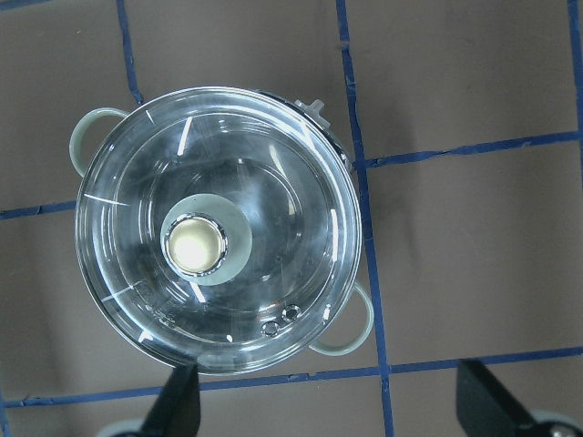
the depth at the lid at x=274, y=182 in inches?
14.4
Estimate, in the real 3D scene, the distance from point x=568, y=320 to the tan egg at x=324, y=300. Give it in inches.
Not found.
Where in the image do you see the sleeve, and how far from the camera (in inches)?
Not in this picture.
